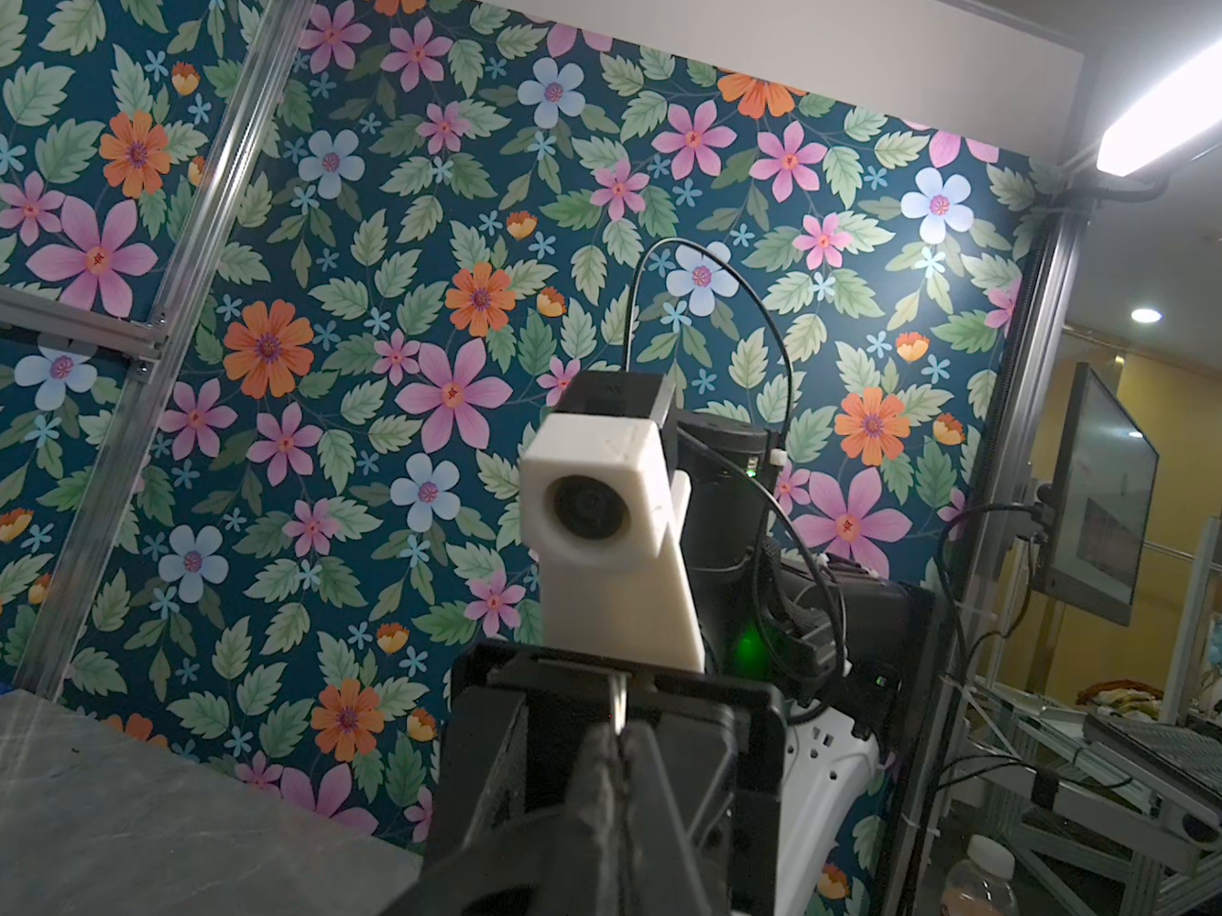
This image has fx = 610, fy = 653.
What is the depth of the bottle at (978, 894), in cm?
58.3
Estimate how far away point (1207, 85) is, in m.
0.51
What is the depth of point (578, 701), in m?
0.17
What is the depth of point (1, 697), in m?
0.67
